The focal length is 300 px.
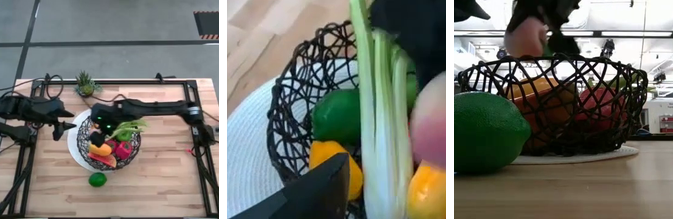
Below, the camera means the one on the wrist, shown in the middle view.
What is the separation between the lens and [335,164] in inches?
3.76

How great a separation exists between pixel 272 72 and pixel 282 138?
6.27 inches

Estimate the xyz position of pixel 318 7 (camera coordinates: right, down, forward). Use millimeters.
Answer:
(-28, -175, 530)

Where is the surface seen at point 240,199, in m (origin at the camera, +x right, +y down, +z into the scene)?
(-0.107, 0.103, 0.361)

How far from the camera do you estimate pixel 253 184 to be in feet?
1.215

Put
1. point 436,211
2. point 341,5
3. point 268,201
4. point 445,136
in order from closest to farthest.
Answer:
point 268,201, point 445,136, point 436,211, point 341,5

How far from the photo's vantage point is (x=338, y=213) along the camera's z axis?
0.091 metres

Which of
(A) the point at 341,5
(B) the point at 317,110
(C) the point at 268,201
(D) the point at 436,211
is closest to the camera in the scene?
(C) the point at 268,201

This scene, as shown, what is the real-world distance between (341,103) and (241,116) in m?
0.147

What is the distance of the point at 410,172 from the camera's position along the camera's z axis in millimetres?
310

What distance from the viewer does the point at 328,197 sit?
8.0 centimetres

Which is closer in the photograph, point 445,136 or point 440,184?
point 445,136

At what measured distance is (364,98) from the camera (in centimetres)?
32.9

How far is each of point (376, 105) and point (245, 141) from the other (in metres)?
0.177

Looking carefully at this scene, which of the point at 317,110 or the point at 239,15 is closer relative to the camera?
the point at 317,110

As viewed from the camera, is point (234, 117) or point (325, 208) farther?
point (234, 117)

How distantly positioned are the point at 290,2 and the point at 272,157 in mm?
339

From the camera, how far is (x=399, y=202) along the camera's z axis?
0.984 ft

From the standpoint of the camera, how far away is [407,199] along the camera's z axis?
0.291 metres

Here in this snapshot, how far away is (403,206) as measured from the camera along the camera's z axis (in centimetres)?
29.9

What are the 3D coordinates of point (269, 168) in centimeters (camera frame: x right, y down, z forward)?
(-7.9, 7.2, 38.1)

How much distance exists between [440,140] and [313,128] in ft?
0.689

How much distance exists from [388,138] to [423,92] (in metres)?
0.146
